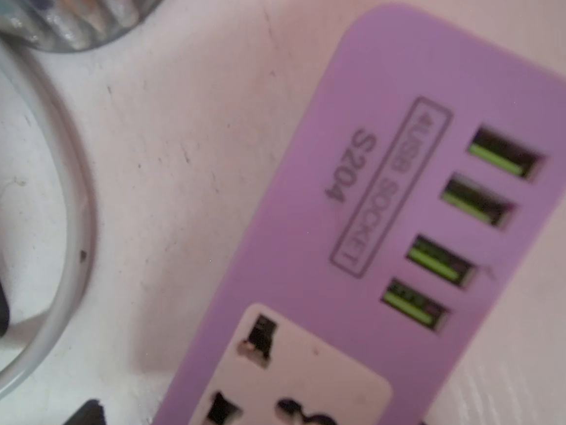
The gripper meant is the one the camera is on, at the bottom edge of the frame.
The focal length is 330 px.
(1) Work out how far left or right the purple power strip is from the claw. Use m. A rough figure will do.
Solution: Right by 0.04 meters
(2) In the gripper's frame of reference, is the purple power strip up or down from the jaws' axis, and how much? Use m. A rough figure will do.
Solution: Up by 0.07 meters
